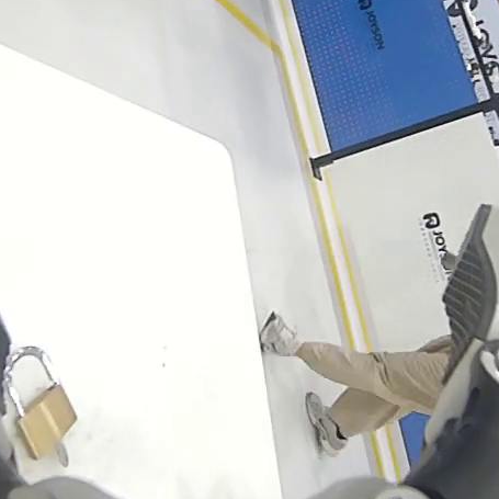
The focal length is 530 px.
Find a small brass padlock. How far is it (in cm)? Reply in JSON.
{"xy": [47, 420], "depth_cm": 38.8}
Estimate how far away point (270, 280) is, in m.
2.461
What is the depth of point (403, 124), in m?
3.223
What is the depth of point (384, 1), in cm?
337.0
